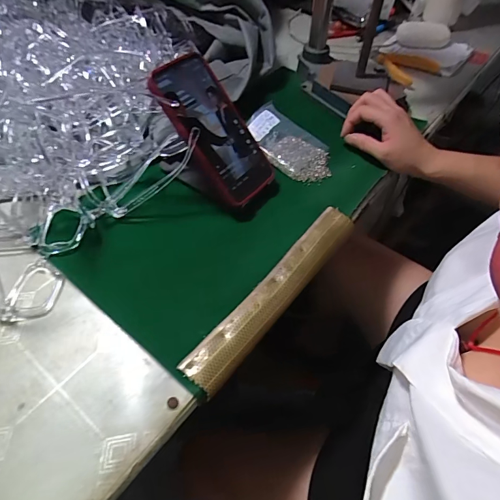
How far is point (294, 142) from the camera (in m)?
0.510
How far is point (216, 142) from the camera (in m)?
0.422
